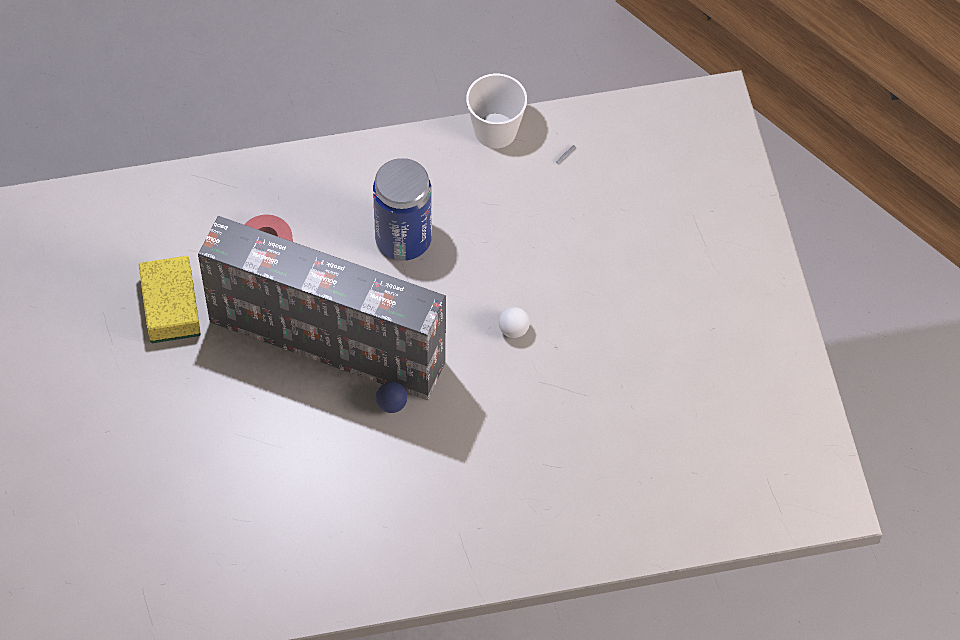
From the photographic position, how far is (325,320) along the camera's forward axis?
2.989 meters

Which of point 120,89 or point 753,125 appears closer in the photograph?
point 753,125

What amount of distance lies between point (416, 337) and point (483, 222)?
1.035 ft

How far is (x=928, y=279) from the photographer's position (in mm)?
4194

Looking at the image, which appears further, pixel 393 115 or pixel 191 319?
pixel 393 115

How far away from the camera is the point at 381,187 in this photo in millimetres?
3055

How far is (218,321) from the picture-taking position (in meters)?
3.108

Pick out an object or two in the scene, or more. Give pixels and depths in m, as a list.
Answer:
- cup [496, 109]: 3.271 m
- ball [514, 322]: 3.084 m

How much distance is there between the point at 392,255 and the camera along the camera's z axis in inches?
124.24

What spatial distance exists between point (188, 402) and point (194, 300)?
13.2 centimetres

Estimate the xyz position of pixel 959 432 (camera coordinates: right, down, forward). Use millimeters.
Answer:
(801, 188, 4051)

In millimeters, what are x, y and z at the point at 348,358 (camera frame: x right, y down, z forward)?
(-166, 49, 3054)

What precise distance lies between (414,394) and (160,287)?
0.354 meters

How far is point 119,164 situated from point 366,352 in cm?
139.5

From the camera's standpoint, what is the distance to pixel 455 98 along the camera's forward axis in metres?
4.363

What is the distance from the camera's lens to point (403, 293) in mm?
2945

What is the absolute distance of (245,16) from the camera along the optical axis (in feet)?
14.581

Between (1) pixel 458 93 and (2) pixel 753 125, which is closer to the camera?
(2) pixel 753 125
